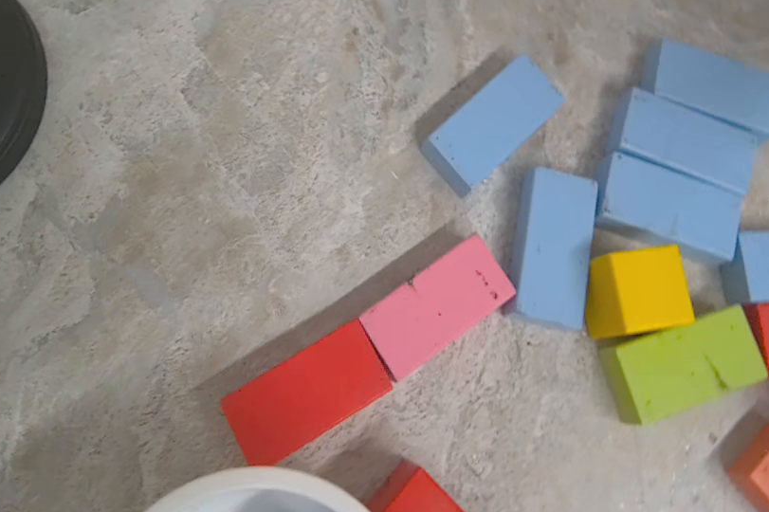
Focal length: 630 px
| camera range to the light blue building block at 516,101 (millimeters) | 270 |
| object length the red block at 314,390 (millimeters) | 58 |
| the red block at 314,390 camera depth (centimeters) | 23.5 |
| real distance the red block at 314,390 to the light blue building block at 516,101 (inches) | 5.5 |
